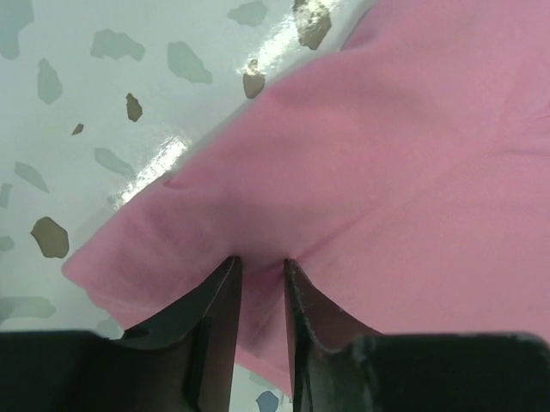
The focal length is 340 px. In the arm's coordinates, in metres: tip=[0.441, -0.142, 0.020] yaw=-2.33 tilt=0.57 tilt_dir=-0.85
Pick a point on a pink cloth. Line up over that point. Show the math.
Pink cloth: at (388, 167)
Spot straight below the gripper: (262, 263)
Gap right in the image ~ 0.053 m
Gap up in the image ~ 0.043 m
Image right, in the arm's axes = (cos(yaw), sin(yaw)) = (cos(-2.33), sin(-2.33)) = (-0.688, -0.725)
Image up, in the arm's axes = (-sin(yaw), cos(yaw)) = (0.725, -0.688)
Move = gap right * image right + gap up * image up = 0.053 * (-0.688, -0.725) + 0.043 * (0.725, -0.688) = (-0.005, -0.068) m
Target = tip + move = (0.441, -0.142) + (-0.005, -0.068) = (0.436, -0.210) m
Length of the move = sqrt((-0.005)**2 + (-0.068)**2) = 0.068 m
Already lined up (within 0.02 m)? 0.068 >= 0.02, so no
